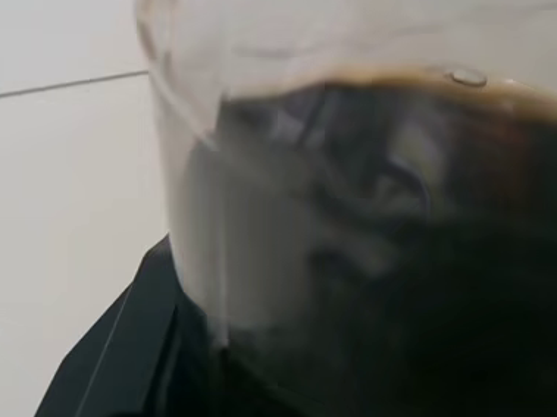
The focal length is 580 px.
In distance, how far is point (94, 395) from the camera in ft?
0.214

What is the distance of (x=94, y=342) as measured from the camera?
7.1 cm

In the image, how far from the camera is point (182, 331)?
7.2 centimetres

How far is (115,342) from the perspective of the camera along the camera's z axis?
2.75 inches

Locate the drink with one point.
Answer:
(487, 309)

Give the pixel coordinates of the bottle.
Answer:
(472, 263)

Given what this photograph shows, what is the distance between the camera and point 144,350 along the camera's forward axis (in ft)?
0.224
